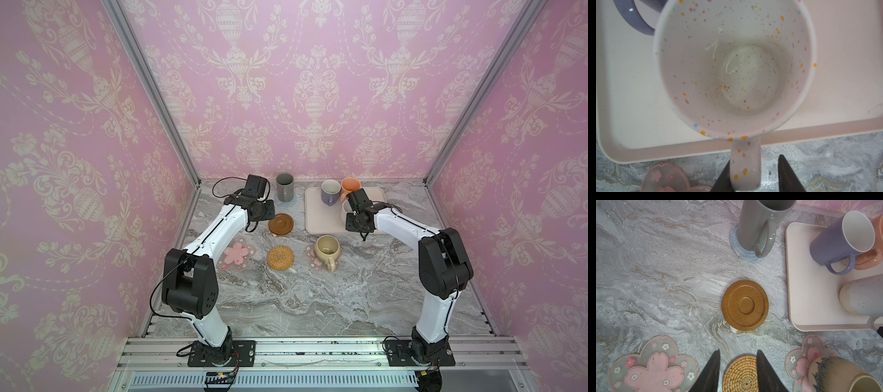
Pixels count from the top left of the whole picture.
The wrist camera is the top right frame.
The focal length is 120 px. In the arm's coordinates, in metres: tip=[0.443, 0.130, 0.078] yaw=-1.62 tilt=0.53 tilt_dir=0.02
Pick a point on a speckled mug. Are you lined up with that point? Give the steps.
Speckled mug: at (733, 65)
Spot straight below the gripper: (755, 162)
Offset right in the picture ~ -0.029 m
Offset up in the picture ~ 0.087 m
Picture right, in the arm's axes = (cos(yaw), sin(yaw)) = (cos(-1.62), sin(-1.62)) = (-0.049, -0.999)
Picture up, in the arm's axes = (-sin(yaw), cos(yaw)) = (0.999, -0.049)
Move = offset right * picture right + offset up * picture up = -0.029 * (-0.049, -0.999) + 0.087 * (0.999, -0.049) = (0.088, 0.025) m
Goal = tip + move = (0.443, 0.130) + (0.088, 0.025) = (0.531, 0.155) m
Length of the move = sqrt(0.088**2 + 0.025**2) = 0.091 m
Lined up (within 0.02 m)? 0.091 >= 0.02, so no
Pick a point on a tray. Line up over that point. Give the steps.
Tray: at (842, 83)
Spot straight below the gripper: (755, 162)
Offset right in the picture ~ 0.111 m
Offset up in the picture ~ 0.067 m
Picture right, in the arm's axes = (cos(yaw), sin(yaw)) = (cos(-1.62), sin(-1.62)) = (-0.049, -0.999)
Picture up, in the arm's axes = (-sin(yaw), cos(yaw)) = (0.999, -0.049)
Move = offset right * picture right + offset up * picture up = 0.111 * (-0.049, -0.999) + 0.067 * (0.999, -0.049) = (0.061, -0.114) m
Goal = tip + move = (0.443, 0.130) + (0.061, -0.114) = (0.504, 0.016) m
Length of the move = sqrt(0.061**2 + (-0.114)**2) = 0.129 m
Lined up before the move (within 0.02 m)? 0.129 >= 0.02, so no
